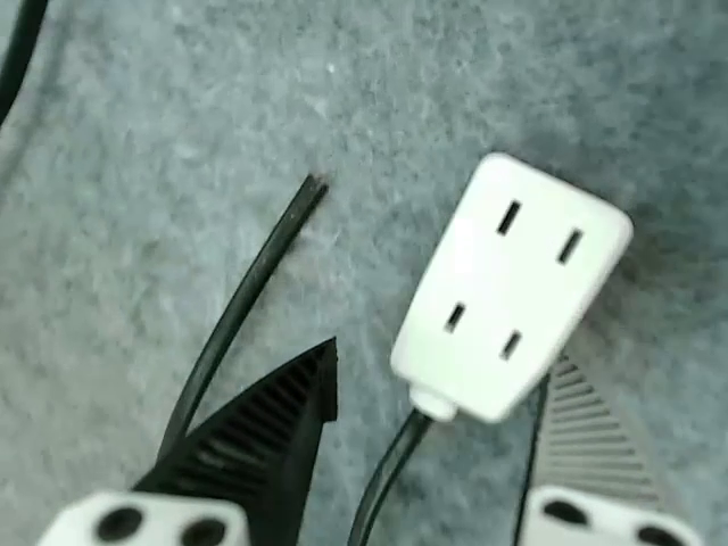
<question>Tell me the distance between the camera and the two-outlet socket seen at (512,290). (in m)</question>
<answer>0.099</answer>
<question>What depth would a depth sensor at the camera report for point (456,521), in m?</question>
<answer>0.145</answer>
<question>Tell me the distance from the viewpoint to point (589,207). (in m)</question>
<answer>0.092</answer>
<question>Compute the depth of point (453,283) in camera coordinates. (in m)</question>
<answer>0.102</answer>
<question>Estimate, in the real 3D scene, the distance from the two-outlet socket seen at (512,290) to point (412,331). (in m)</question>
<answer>0.022</answer>
